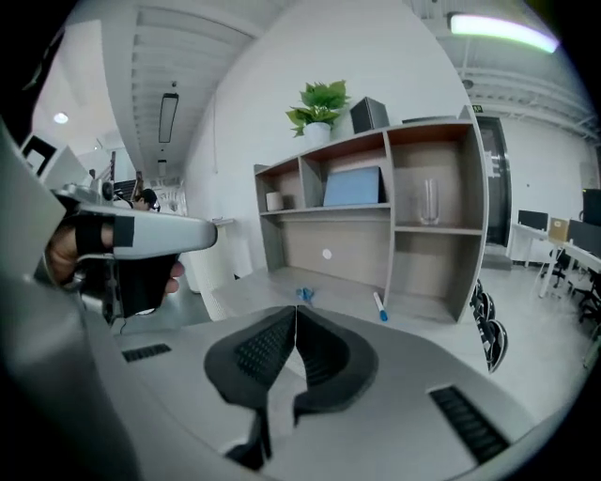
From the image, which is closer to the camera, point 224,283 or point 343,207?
point 343,207

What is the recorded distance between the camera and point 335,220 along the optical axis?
0.60 metres

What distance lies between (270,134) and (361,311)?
3.310 ft

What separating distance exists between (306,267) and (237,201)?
86.9 centimetres

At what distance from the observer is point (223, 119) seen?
1109 millimetres

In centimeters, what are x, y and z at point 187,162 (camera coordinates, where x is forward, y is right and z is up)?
(258.2, -264.6, 180.6)

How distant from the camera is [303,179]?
1.694ft

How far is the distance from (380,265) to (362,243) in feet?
0.38

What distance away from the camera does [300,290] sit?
0.59 metres

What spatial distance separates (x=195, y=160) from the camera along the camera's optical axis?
2.00 meters

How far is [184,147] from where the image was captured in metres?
2.38

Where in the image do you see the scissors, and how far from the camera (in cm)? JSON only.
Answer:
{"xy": [304, 294], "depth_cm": 55.2}

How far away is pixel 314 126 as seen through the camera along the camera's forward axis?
1.415ft

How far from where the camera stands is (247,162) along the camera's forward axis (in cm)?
96.0

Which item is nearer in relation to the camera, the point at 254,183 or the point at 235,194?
the point at 254,183

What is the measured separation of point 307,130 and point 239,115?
94.7cm

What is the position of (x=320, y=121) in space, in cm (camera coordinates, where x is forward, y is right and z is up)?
(43.1, 7.8, 43.0)

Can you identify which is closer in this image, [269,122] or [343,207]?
[343,207]
